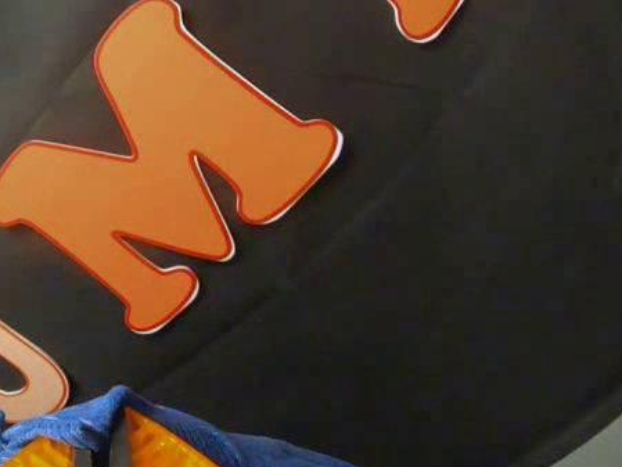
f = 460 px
1. how far between the surface at (107,302) and the surface at (304,68)
41.4 centimetres
2. At what distance from the camera does the surface at (434,17) appear?
49.3 centimetres
3. What is the distance between the camera and the surface at (358,121)?
51.5 centimetres
4. what is distance of the surface at (304,68) to the camera
48.8 centimetres
5. What's the z-distance of the surface at (115,56) from the camera?
44.8 centimetres
6. camera to the surface at (280,255) distance pls
54.5 centimetres
